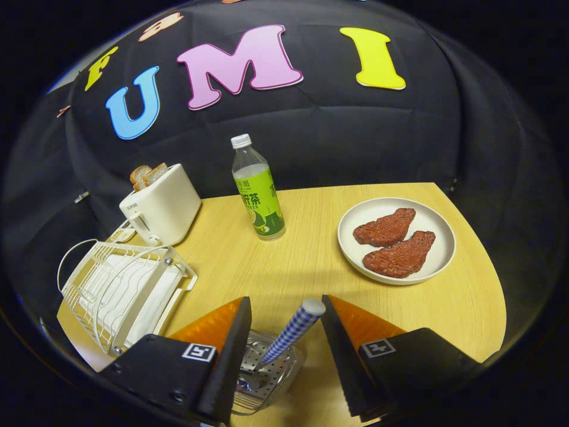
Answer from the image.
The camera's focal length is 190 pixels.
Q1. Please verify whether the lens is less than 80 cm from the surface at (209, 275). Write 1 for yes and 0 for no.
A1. 1

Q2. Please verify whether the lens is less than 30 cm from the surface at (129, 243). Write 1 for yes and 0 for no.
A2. 0

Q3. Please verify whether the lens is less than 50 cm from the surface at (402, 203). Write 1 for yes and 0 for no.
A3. 1

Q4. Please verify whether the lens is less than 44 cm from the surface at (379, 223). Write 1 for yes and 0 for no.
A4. 1

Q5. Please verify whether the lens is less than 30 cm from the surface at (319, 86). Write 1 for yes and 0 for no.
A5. 0

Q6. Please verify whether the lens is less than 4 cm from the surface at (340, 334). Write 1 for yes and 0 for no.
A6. 0

